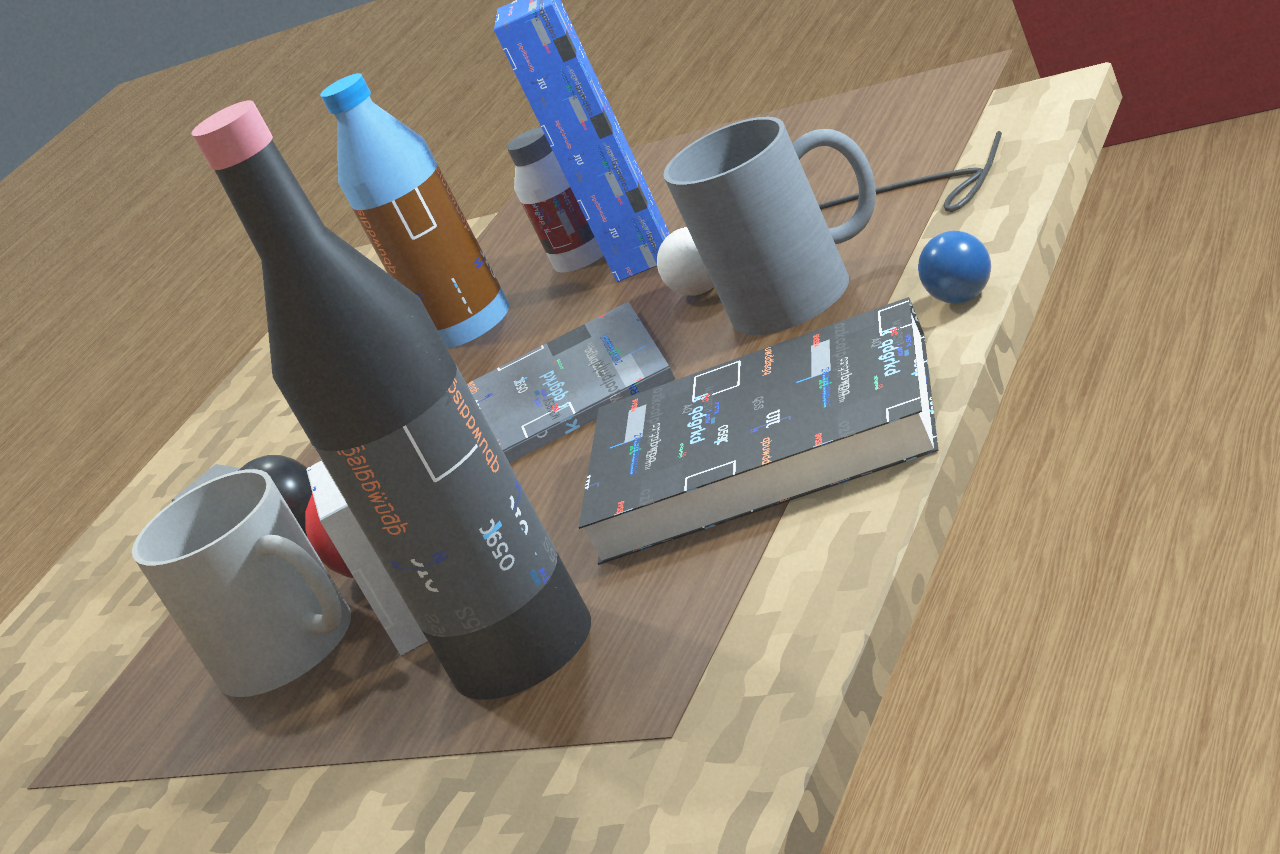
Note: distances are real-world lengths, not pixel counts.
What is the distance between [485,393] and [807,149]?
255 millimetres

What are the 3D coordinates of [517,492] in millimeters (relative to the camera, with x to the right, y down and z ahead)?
(-58, 31, 957)

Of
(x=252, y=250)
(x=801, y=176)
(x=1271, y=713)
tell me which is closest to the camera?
(x=801, y=176)

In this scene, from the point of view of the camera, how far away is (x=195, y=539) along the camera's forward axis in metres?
1.114

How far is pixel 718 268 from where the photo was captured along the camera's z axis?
3.858 feet

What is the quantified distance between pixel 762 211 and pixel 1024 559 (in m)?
1.419

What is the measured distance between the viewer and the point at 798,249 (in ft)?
3.816

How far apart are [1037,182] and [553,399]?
316 mm

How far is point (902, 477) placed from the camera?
3.249ft

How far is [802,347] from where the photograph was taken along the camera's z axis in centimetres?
109.6

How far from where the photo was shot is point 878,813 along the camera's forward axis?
2.196m

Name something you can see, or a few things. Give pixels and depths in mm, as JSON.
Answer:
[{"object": "ball", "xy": [682, 265], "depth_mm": 1249}]

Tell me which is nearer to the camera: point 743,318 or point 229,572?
point 229,572

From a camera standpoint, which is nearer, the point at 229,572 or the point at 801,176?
the point at 229,572

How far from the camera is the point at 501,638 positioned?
95.7 cm

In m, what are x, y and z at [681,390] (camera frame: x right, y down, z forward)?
(0.023, -0.020, 1.114)

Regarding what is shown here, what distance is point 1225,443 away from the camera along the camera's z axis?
2506 millimetres

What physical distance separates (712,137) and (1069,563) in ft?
4.466
